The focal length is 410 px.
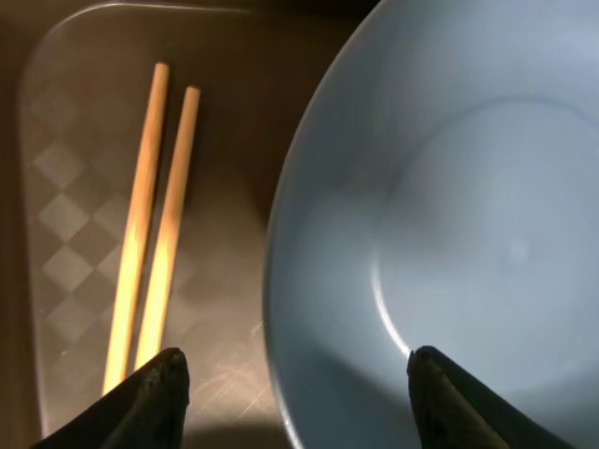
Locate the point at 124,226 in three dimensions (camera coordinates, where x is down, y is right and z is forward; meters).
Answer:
(0.001, -0.059, 0.136)

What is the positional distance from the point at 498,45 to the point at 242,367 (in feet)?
0.478

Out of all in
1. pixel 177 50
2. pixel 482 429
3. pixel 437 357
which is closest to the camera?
pixel 482 429

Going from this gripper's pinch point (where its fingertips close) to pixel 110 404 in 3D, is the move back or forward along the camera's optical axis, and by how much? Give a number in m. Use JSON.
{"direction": "back", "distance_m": 0.029}

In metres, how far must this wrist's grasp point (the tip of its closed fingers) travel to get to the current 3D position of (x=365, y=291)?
0.060

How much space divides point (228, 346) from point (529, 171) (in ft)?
0.430

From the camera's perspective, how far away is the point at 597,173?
15.9 cm

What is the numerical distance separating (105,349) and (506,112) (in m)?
0.168

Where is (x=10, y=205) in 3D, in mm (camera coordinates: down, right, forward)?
(-6, -93, 130)

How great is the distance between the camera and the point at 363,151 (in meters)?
0.136

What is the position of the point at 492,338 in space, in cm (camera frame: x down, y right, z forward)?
(4.6, 7.7, 16.2)

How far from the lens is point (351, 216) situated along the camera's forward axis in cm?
14.1

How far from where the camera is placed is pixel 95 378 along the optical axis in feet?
0.461

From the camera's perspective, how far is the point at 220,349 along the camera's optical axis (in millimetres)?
146

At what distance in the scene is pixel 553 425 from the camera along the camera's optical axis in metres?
0.164

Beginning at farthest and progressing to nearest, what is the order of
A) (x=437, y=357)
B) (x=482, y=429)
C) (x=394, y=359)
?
(x=394, y=359)
(x=437, y=357)
(x=482, y=429)

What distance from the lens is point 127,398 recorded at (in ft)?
0.225

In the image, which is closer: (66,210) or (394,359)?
(66,210)

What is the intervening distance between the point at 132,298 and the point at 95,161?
4.7 cm

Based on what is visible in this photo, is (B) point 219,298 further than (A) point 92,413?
Yes

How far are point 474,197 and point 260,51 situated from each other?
9.4 cm

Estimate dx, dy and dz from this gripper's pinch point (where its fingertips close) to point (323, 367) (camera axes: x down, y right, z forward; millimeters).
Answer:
(13, 9, 39)

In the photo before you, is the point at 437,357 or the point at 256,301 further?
the point at 256,301

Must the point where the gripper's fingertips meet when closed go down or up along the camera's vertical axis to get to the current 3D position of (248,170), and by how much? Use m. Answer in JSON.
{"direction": "up", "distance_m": 0.052}

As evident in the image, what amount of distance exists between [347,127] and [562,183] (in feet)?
0.306

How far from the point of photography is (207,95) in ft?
0.443

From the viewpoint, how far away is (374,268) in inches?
5.88
